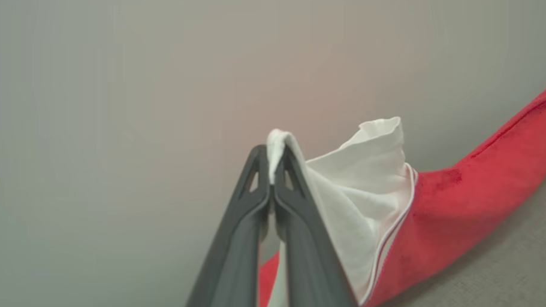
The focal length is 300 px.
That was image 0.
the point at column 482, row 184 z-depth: 276mm
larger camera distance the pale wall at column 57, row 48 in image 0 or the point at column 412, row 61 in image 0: the point at column 412, row 61 in image 0
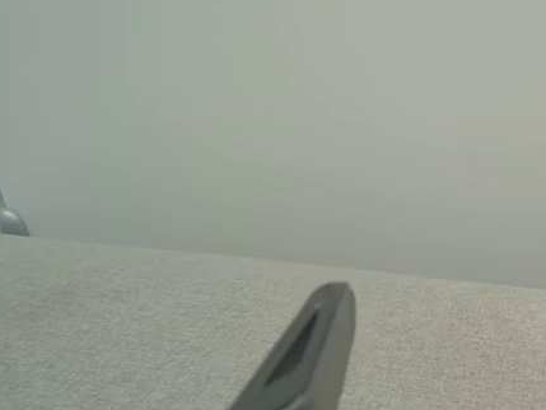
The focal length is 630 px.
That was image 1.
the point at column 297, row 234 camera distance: 766mm
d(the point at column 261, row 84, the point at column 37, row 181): 366mm
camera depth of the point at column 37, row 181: 911mm
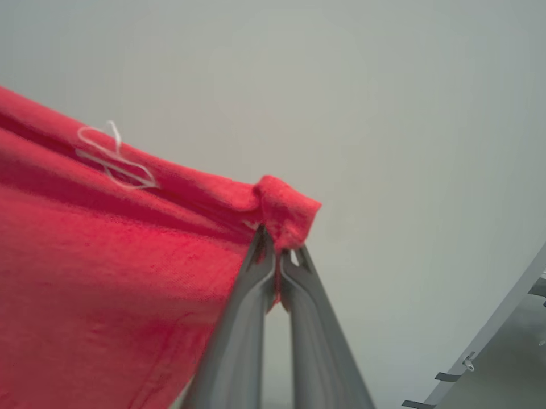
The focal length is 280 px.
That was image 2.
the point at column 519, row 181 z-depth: 366mm
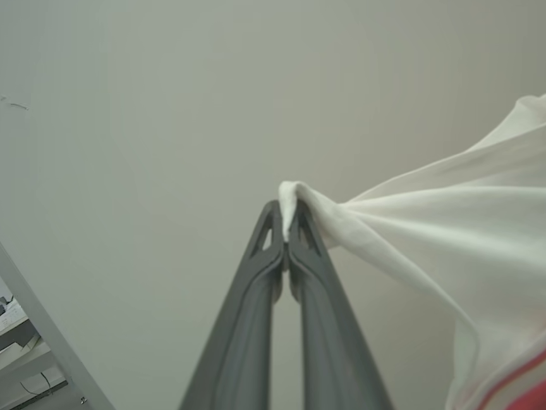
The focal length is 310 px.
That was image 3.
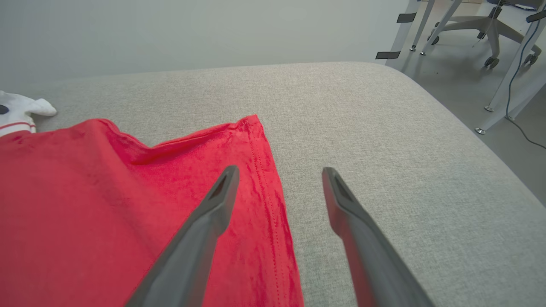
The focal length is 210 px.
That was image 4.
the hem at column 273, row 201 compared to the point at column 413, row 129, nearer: the hem at column 273, row 201
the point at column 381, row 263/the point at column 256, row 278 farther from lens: the point at column 256, row 278
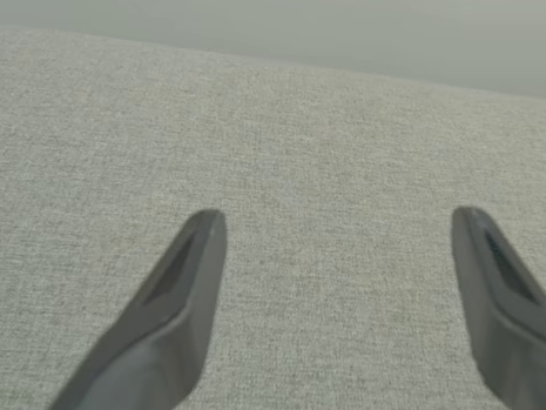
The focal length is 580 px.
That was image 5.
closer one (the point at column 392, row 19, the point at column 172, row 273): the point at column 172, row 273
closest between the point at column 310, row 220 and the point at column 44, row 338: the point at column 44, row 338
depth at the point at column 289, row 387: 199mm
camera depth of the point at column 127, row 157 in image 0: 351mm
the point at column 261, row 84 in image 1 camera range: 697mm
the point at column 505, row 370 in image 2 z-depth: 1055mm
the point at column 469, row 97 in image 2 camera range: 332mm
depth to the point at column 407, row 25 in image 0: 404mm
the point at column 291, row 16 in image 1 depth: 647mm
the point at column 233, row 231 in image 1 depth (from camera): 805mm
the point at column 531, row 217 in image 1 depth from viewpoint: 619mm
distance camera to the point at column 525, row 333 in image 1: 383mm
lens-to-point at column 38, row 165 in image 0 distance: 319mm
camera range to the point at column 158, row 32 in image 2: 324mm
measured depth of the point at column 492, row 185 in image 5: 304mm
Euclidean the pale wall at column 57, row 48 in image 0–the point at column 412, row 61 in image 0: 457mm
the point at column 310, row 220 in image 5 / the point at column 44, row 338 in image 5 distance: 119mm
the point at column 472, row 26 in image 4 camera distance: 1318mm
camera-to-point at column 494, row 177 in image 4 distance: 204mm
